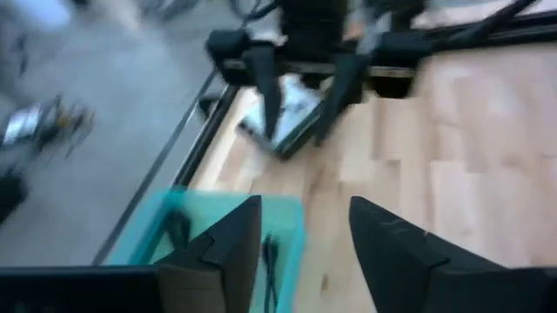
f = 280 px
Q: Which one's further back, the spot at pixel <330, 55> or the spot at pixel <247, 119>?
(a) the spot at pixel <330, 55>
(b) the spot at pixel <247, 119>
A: (b)
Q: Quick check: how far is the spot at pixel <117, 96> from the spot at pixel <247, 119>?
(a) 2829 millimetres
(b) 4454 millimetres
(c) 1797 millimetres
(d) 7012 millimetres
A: (a)
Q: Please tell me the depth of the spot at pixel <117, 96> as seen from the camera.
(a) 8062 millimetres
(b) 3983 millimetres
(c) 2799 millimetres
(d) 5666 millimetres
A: (c)
